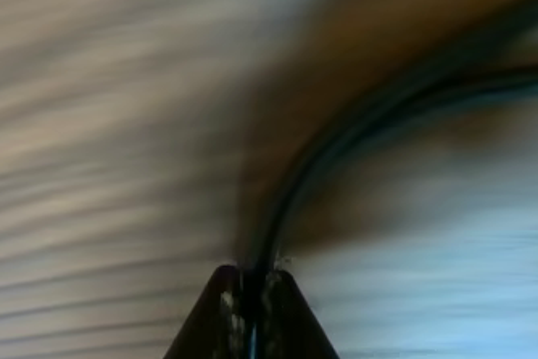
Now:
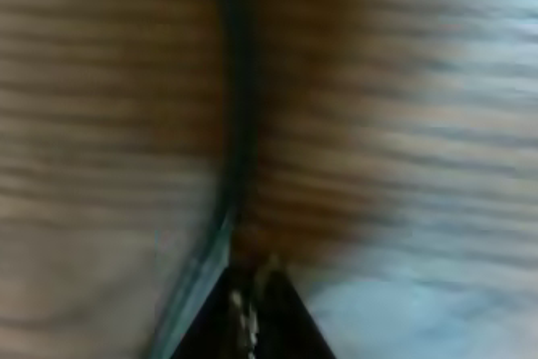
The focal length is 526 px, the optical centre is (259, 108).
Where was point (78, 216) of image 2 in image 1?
out of view
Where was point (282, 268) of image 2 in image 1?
on the gripper
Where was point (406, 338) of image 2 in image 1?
out of view
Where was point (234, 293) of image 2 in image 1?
on the gripper
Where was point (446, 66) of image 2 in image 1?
out of view
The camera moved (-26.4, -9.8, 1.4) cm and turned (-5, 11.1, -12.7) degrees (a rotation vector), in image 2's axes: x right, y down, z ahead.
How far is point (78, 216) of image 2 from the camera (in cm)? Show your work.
Same point in image 1: out of view, so can't triangulate
Depth ≈ 10.0 cm
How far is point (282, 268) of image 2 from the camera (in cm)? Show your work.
Same point in image 1: it moves with the camera, so can't triangulate
Depth ≈ 9.5 cm
